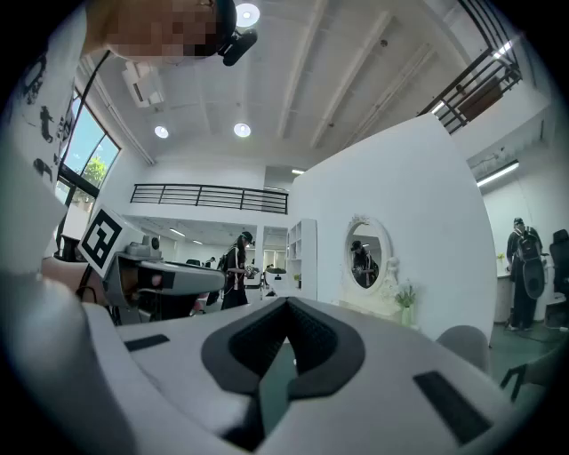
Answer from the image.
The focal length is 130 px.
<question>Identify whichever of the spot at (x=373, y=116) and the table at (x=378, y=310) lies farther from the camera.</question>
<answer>spot at (x=373, y=116)</answer>
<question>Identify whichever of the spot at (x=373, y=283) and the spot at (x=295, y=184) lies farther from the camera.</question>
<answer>spot at (x=295, y=184)</answer>
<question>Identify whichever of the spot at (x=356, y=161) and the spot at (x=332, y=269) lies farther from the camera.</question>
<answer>spot at (x=332, y=269)</answer>
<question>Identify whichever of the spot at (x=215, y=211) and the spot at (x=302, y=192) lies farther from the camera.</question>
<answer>spot at (x=215, y=211)</answer>
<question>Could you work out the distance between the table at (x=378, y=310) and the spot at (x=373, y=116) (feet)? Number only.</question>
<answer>18.9</answer>
